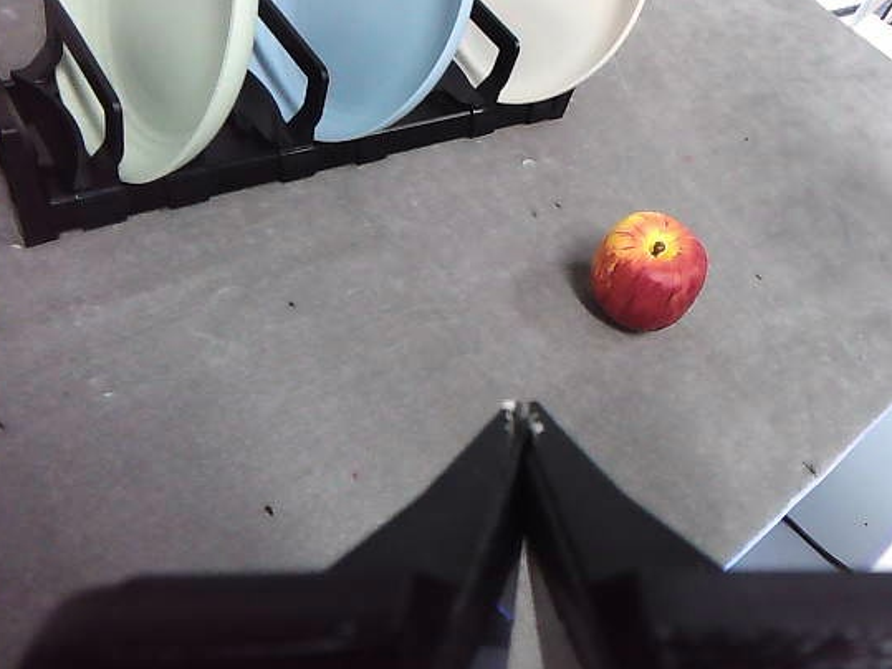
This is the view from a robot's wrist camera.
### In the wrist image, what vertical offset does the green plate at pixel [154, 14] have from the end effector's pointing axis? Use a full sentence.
The TCP, moving up or down in the tool frame to center on the green plate at pixel [154, 14], needs to go 61mm up.

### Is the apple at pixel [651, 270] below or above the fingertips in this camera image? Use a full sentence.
The apple at pixel [651, 270] appears above the fingertips in the camera image.

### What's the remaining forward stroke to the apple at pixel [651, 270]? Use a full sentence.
In the gripper's forward direction, the gap from the tips to the apple at pixel [651, 270] measures 315mm.

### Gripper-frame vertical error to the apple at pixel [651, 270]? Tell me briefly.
It's 85mm down.

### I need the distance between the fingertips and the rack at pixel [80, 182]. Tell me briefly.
The rack at pixel [80, 182] lies roughly 375mm from the fingertips.

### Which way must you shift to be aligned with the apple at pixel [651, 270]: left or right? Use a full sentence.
Aligning the TCP with the apple at pixel [651, 270] requires a shift to the right.

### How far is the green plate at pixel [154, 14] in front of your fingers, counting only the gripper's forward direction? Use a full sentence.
Along where the gripper points, the separation between its tips and the green plate at pixel [154, 14] is 338mm.

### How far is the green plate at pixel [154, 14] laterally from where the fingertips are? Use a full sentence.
The TCP must translate sideways to align with the green plate at pixel [154, 14], by 208mm left.

